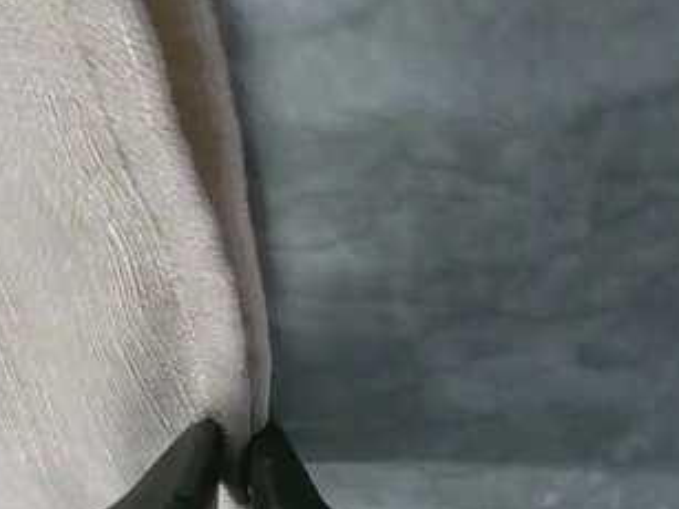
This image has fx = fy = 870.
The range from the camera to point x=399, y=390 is 0.13 m.
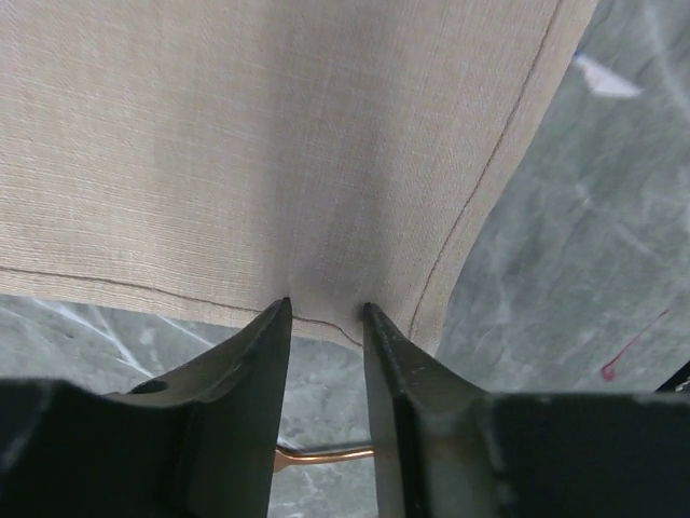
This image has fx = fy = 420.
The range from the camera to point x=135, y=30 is 0.11 m.
